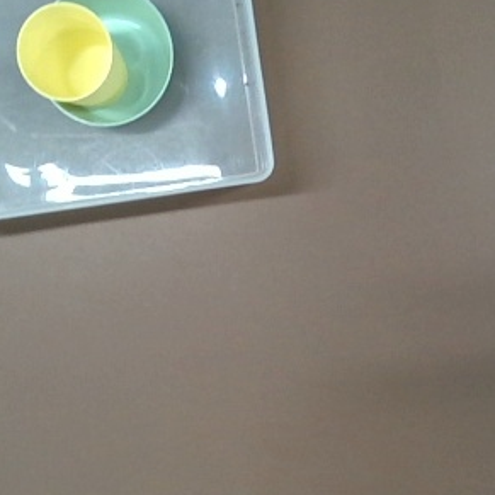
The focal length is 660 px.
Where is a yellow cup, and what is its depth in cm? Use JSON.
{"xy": [67, 53], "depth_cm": 52.9}
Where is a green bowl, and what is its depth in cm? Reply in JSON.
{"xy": [135, 22], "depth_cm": 59.5}
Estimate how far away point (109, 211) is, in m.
0.62
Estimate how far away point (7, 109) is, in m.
0.61
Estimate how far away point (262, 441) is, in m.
0.65
